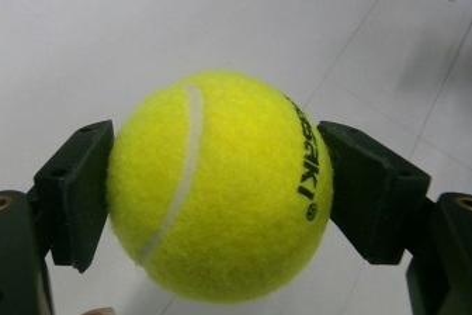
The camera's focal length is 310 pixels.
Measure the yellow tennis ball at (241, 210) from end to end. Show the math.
Real size: about 5.3 cm
Edges: (138, 107), (300, 269)
Apparent size = sqrt((300 - 138)^2 + (269 - 107)^2) = 229 px
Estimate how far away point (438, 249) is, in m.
0.065
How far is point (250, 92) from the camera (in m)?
0.067
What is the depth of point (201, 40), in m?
0.267
